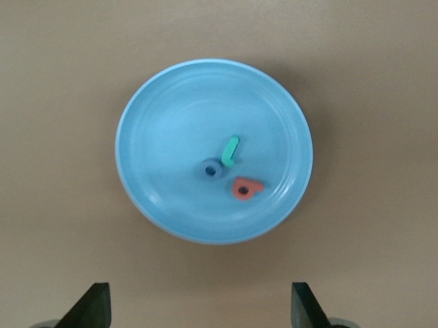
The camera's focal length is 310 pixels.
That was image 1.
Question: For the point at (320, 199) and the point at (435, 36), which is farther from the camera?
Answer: point at (320, 199)

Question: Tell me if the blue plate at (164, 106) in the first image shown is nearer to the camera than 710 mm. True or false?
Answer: true

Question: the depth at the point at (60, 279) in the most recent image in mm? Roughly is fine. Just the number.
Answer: 414

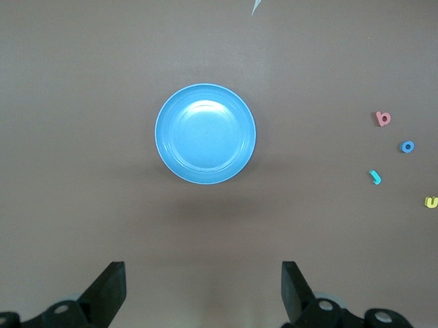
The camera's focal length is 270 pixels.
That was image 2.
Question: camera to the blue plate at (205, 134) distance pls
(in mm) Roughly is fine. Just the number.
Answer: 537

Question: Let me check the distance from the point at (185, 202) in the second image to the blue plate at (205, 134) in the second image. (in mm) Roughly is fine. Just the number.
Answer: 153

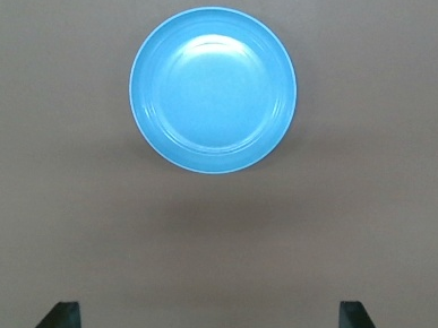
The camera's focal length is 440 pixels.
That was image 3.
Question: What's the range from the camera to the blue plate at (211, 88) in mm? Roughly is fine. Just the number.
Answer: 534

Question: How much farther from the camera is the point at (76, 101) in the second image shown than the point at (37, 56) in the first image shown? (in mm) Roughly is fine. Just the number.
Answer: 219

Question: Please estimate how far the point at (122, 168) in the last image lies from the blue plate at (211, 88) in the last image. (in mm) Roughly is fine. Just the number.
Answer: 156

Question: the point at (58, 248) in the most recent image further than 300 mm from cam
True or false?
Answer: true

